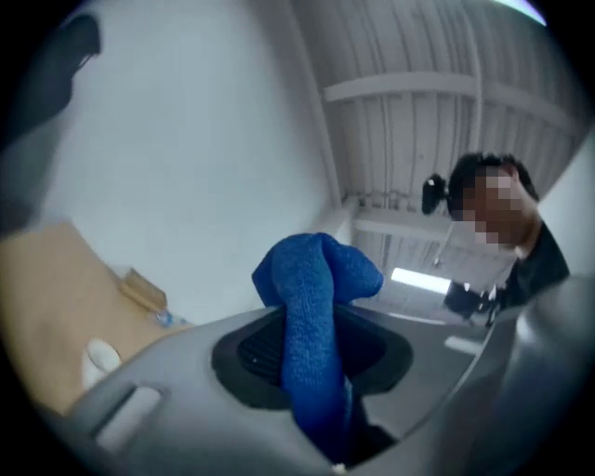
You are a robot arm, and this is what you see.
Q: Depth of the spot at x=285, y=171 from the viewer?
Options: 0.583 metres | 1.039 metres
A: 1.039 metres
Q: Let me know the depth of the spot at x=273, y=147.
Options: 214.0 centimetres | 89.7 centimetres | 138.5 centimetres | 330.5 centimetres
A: 89.7 centimetres
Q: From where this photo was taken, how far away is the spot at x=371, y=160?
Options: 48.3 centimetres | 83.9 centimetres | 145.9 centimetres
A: 145.9 centimetres
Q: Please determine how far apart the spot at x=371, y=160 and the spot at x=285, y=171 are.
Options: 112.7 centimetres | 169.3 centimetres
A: 112.7 centimetres
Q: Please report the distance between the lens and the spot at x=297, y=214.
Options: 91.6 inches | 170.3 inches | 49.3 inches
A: 49.3 inches
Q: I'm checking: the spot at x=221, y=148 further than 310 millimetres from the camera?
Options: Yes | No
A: Yes
